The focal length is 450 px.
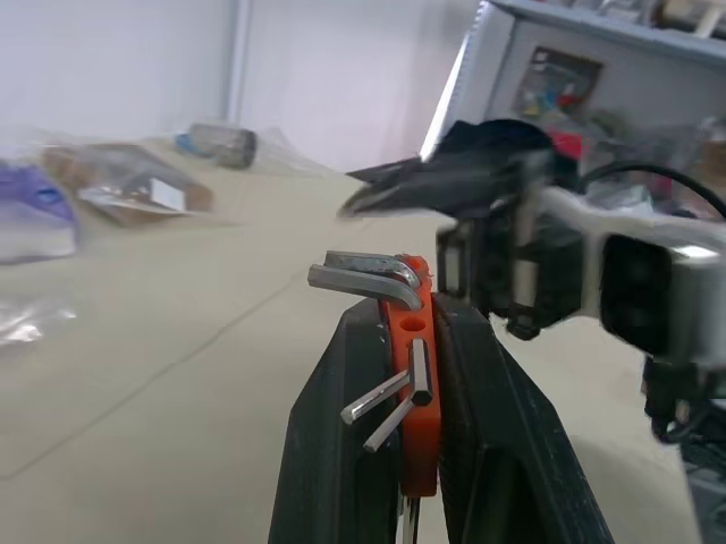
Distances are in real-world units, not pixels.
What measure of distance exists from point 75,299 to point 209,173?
349 mm

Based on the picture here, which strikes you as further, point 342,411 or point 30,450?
point 30,450

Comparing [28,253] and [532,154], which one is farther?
[28,253]

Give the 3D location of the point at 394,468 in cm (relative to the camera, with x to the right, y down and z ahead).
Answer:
(0.4, 2.6, 6.0)

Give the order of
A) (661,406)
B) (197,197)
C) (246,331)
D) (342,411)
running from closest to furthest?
1. (342,411)
2. (661,406)
3. (246,331)
4. (197,197)

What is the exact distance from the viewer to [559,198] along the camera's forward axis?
0.560 feet

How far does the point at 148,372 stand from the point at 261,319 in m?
0.105

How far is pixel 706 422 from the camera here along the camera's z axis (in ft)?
0.549

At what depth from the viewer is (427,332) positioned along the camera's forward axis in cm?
7.6

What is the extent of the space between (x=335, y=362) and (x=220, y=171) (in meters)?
0.657

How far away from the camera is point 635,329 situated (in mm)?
155

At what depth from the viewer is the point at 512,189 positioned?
0.578ft

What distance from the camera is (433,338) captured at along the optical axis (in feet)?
0.249

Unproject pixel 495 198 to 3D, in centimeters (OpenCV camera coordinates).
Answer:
(5.3, -3.1, 17.8)

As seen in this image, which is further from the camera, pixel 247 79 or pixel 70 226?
pixel 247 79

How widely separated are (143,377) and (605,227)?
0.955ft

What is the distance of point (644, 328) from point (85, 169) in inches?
20.54

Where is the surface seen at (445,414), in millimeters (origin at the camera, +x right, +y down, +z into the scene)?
(12, 21, 68)

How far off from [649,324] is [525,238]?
0.051 metres

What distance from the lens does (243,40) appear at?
1.001 metres

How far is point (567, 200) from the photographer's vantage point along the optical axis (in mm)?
170

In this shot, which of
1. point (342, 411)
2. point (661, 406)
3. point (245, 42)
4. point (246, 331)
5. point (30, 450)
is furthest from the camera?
point (245, 42)

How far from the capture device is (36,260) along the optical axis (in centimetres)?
38.0
